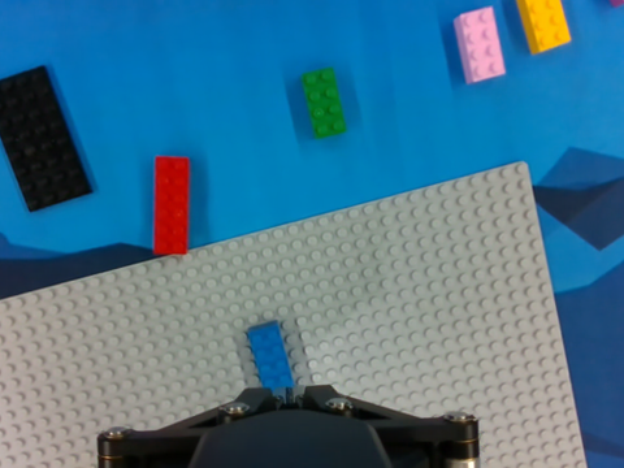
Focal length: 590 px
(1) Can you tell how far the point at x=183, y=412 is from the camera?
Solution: 306 mm
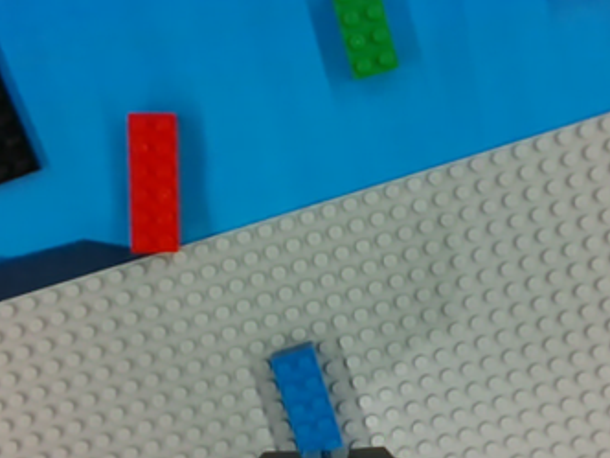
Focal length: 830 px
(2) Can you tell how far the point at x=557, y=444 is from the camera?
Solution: 308 mm
